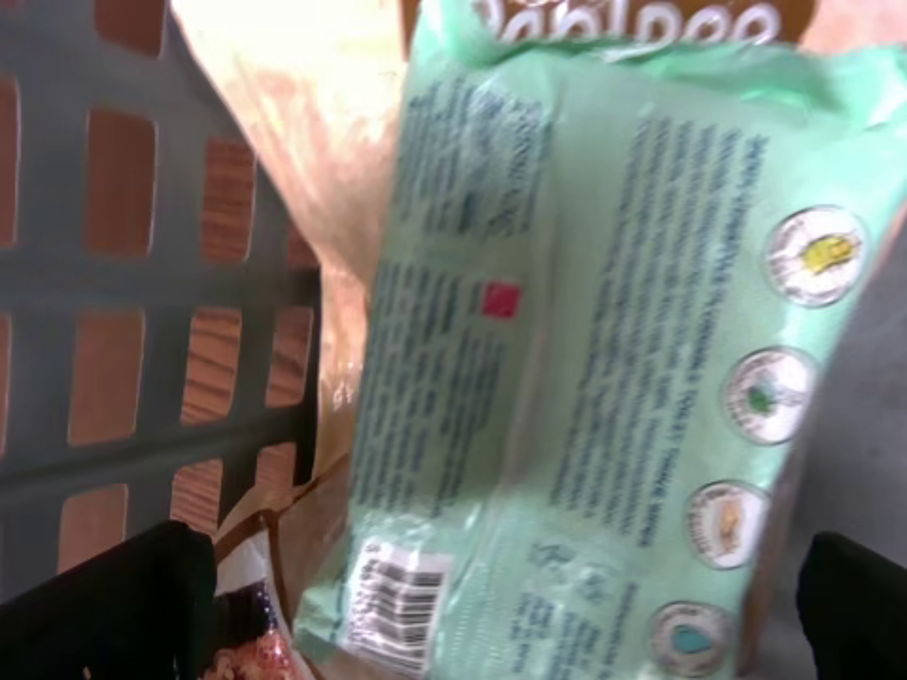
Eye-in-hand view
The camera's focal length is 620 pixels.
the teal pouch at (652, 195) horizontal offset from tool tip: 1 inch to the right
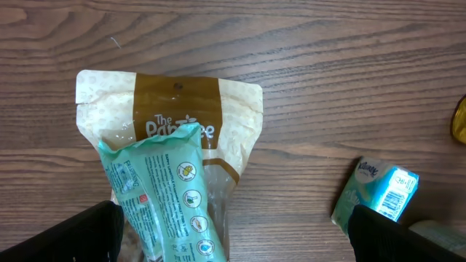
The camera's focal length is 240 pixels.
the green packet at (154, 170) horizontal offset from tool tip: 2 inches to the left
